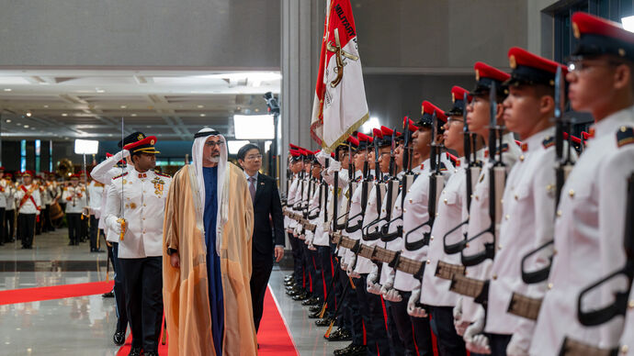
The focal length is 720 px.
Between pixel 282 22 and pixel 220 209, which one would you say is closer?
pixel 220 209

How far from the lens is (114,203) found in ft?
18.8

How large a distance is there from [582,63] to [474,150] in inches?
42.3

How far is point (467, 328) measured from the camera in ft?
8.90

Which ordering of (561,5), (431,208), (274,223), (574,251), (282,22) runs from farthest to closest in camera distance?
1. (282,22)
2. (561,5)
3. (274,223)
4. (431,208)
5. (574,251)

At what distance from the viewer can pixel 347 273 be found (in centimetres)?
524

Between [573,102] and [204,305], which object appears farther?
[204,305]

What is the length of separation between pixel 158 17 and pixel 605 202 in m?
12.5

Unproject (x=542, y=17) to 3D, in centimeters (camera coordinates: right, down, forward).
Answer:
(331, -235, 1056)

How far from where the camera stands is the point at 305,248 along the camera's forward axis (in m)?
8.58

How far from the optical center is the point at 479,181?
2.92 metres

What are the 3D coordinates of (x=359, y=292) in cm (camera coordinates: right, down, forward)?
(31, 83, 524)

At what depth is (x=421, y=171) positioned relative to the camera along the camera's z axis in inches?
168

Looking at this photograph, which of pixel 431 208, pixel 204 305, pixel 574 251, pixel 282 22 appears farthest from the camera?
pixel 282 22

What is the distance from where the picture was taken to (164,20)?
13430 millimetres

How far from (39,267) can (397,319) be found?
395 inches

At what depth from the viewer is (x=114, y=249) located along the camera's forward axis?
6.57 metres

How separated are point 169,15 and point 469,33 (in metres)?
5.52

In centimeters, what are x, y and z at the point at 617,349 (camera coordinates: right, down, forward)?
(78, 44, 186)

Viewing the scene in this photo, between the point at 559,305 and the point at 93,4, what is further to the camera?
the point at 93,4

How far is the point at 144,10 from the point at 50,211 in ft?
38.1

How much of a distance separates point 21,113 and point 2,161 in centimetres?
1306

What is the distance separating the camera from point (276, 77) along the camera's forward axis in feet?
49.6
